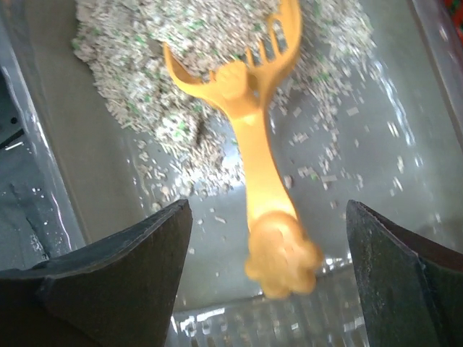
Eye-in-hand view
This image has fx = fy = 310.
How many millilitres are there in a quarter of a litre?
There are 250 millilitres in a quarter of a litre.
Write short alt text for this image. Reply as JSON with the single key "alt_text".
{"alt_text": "An orange tool with a pronged end lying in a grey bin with pale loose granules, seen between two dark gripper fingers"}
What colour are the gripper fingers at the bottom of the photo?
Black or very dark grey
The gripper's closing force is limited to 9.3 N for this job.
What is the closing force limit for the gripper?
9.3 N
How far away along the pointing direction is the point located at (261,166) from the gripper fingertips in m? Answer in JSON.
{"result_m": 0.034}
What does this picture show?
A long orange tool with a forked end lies in a grey container partly covered with pale, crumbly material, with two dark gripper fingers in the foreground.
